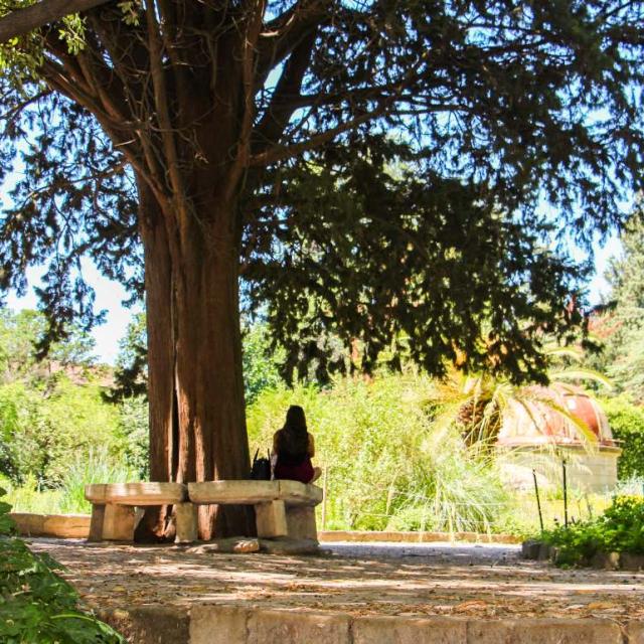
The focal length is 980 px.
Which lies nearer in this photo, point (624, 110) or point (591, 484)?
point (624, 110)

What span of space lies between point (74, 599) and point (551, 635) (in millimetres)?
2124

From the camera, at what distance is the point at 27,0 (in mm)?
7898

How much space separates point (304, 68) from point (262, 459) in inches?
184

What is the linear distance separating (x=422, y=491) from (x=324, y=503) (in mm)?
1814

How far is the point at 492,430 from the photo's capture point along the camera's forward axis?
2169 cm

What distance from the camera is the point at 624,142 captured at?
10141 mm

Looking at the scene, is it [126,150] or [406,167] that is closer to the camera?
[126,150]

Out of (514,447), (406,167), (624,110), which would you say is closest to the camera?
(624,110)

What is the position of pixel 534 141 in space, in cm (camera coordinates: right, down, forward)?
(223, -189, 1026)

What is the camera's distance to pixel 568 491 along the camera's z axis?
20047 millimetres

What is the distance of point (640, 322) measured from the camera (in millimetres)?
46031

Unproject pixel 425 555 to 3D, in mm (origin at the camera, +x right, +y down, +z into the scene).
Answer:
(1141, 2587, 10828)

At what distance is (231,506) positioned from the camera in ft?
32.2

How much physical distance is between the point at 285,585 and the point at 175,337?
14.7ft

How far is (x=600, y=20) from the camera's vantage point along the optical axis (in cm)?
891

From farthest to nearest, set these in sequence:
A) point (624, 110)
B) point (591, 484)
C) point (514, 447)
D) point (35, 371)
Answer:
point (35, 371) → point (591, 484) → point (514, 447) → point (624, 110)

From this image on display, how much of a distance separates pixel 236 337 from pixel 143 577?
13.8 feet

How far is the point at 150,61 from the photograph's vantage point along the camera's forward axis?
377 inches

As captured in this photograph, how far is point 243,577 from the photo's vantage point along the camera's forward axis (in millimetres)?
6586

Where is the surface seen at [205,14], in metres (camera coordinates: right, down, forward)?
(-1.17, -3.11, 9.89)

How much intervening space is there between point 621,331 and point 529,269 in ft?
119

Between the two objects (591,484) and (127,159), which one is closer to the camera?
(127,159)
